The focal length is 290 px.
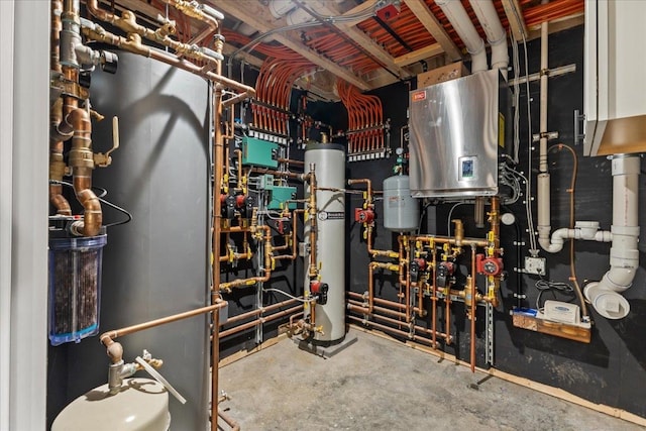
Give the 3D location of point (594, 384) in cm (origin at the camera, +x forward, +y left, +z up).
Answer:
(203, -191, -119)

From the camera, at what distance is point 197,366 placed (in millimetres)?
1248

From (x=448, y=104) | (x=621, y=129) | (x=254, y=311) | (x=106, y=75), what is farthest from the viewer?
(x=254, y=311)

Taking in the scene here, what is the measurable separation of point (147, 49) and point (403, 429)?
2.35 m

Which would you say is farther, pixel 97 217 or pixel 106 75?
pixel 106 75

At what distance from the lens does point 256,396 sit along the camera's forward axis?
2.06 metres

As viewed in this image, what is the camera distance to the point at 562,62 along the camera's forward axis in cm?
216

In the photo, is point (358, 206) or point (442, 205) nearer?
point (442, 205)

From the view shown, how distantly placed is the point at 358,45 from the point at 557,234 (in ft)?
7.08

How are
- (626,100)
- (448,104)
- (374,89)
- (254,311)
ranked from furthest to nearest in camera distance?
(374,89) → (254,311) → (448,104) → (626,100)

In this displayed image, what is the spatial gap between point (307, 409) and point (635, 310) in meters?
2.28

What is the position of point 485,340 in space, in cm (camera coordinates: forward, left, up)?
(245, -138, -107)

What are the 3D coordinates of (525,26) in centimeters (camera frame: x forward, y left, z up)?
(219, -154, 144)

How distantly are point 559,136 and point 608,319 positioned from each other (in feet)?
4.40

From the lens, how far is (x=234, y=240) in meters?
2.64

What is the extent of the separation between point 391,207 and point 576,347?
5.62 feet

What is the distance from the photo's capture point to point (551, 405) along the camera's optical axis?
2.02m

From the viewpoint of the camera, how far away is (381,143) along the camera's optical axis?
3.13 metres

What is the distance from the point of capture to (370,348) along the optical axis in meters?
2.79

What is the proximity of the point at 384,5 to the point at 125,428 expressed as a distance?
2259mm

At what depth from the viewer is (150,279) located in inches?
42.9

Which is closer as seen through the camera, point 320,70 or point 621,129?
point 621,129

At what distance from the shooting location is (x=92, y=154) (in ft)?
3.02
